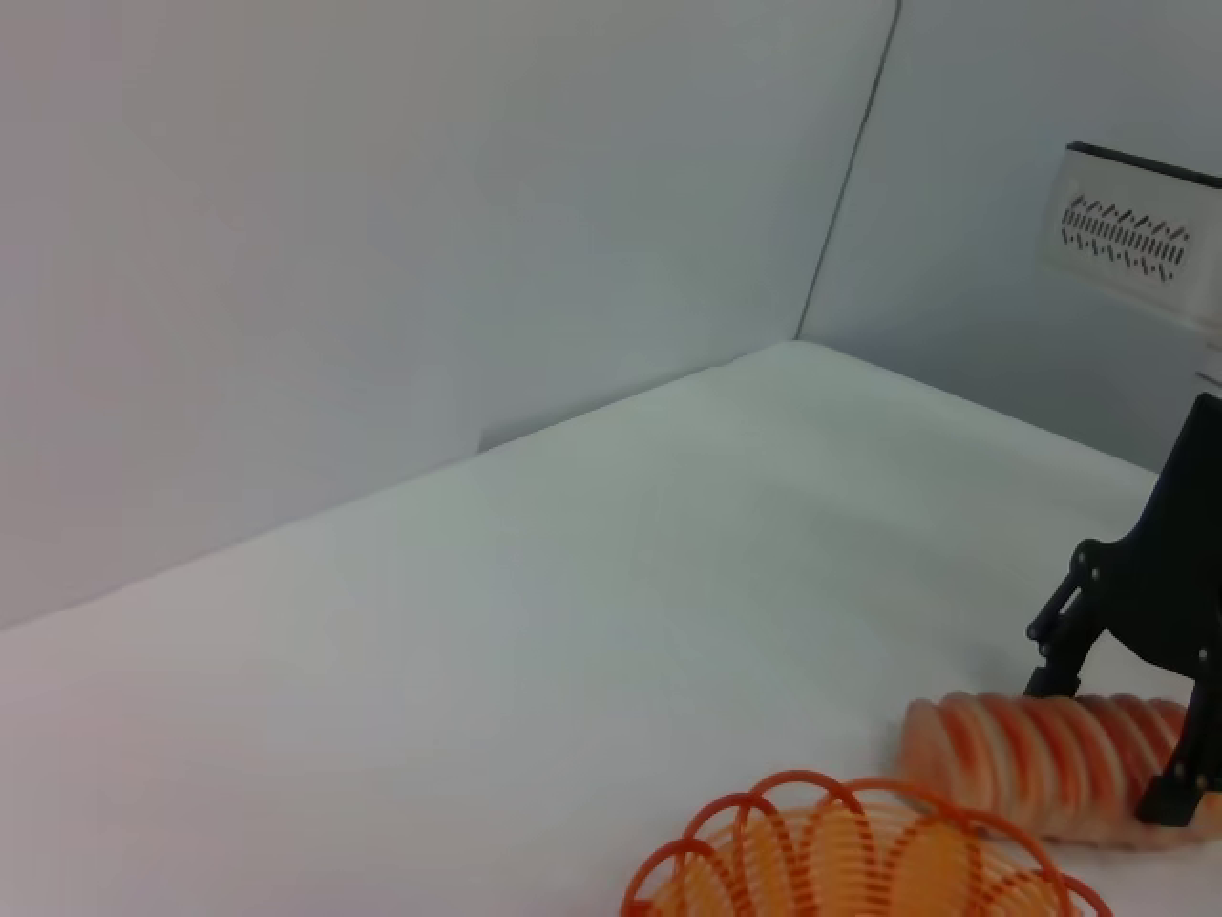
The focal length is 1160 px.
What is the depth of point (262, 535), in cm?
51.3
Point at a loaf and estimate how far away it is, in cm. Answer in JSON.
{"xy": [1011, 755], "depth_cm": 40.8}
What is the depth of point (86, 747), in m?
0.381
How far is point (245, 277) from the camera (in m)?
0.439
